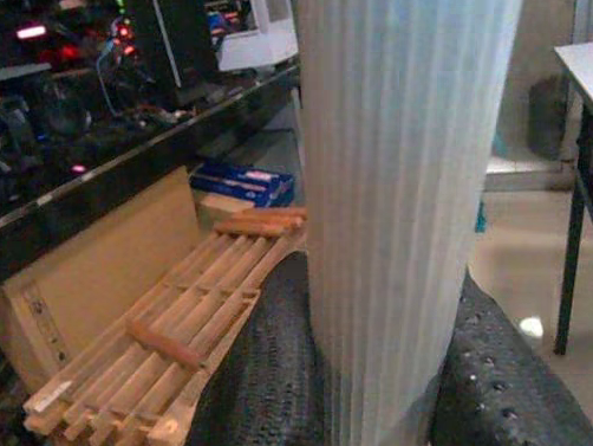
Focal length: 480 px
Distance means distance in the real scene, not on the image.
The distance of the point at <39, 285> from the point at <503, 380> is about 28.3in.
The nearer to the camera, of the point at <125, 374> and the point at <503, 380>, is the point at <503, 380>.
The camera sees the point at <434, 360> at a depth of 2.6in.
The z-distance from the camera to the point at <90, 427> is 24.6in.
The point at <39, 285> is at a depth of 26.2in.
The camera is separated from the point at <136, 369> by 25.7in.
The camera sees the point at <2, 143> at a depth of 31.6in.
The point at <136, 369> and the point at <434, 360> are 25.9in apart.
